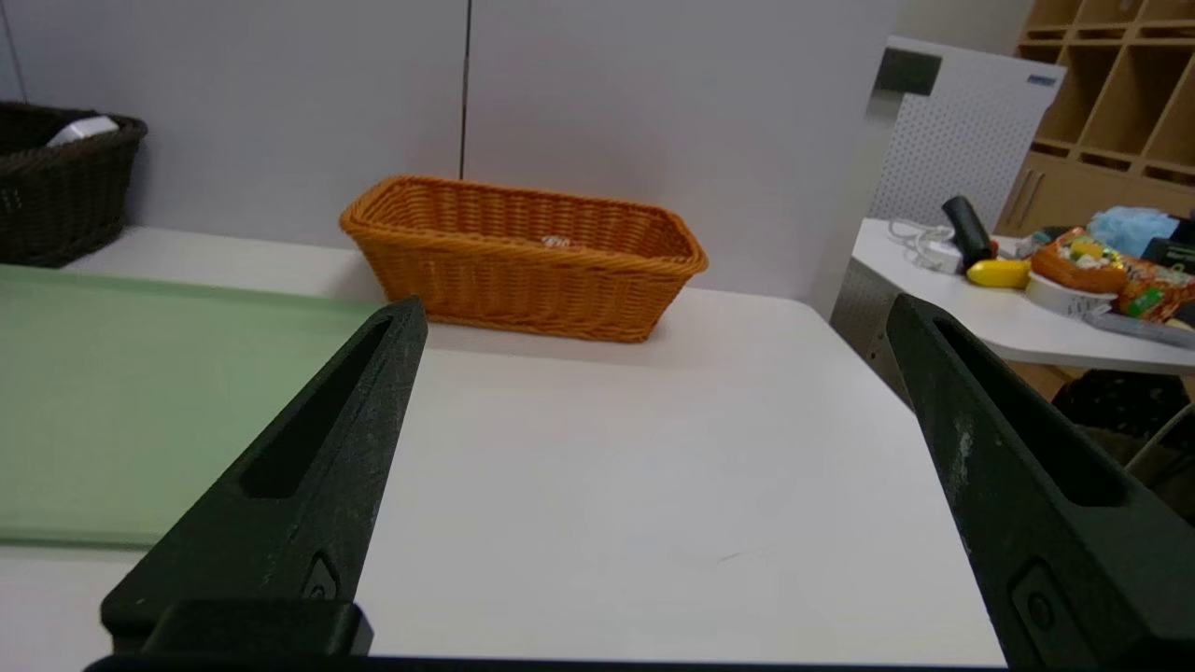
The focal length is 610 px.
Where in the image do you see the orange basket, and how far from the camera (in m)? If it isn't there, say "NOT_FOUND". Answer: (523, 272), 0.467 m
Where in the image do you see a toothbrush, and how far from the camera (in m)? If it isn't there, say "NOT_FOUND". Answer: NOT_FOUND
